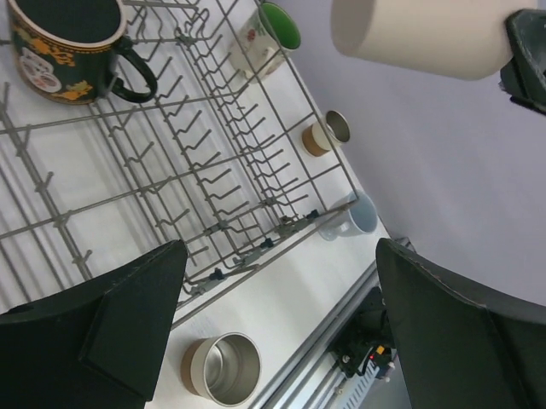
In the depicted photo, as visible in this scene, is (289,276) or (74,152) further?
(289,276)

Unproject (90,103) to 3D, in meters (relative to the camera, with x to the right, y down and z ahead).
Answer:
(-0.248, -0.135, 0.438)

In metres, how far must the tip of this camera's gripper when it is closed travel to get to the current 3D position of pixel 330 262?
0.53

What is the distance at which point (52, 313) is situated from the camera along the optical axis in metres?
0.07

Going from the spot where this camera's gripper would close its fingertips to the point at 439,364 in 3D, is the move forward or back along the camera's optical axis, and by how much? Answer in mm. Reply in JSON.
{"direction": "back", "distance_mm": 60}

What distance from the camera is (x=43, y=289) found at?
0.36 meters

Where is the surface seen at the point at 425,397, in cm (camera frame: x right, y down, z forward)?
(4.4, 5.7, 9.8)

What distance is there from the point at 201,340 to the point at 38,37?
377 mm

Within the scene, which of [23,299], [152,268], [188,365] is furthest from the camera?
[188,365]

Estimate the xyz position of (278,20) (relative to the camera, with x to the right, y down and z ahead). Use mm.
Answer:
(2, -363, 652)

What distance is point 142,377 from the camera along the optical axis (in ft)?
0.34

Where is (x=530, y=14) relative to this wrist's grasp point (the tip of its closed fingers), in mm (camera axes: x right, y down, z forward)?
(181, -157, 88)

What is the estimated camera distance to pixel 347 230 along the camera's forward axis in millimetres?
606

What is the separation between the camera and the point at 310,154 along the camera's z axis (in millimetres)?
723

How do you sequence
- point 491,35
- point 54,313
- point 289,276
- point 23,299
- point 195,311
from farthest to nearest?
1. point 289,276
2. point 195,311
3. point 23,299
4. point 491,35
5. point 54,313

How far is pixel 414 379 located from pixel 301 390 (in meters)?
0.48

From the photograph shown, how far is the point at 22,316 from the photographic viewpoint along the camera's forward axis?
2.60 inches

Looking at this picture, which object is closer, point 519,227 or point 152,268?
point 152,268

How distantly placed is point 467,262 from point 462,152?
0.863 ft

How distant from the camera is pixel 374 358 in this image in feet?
2.13

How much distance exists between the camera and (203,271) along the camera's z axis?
46.1cm

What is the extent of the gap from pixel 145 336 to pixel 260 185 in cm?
46.8

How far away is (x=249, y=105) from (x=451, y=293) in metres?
0.62

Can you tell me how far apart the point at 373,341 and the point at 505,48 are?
1.684 feet

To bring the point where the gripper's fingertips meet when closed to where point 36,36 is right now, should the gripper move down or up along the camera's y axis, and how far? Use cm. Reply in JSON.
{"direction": "up", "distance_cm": 17.6}

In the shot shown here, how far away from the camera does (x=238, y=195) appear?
555 millimetres

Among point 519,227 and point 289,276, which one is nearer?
point 289,276
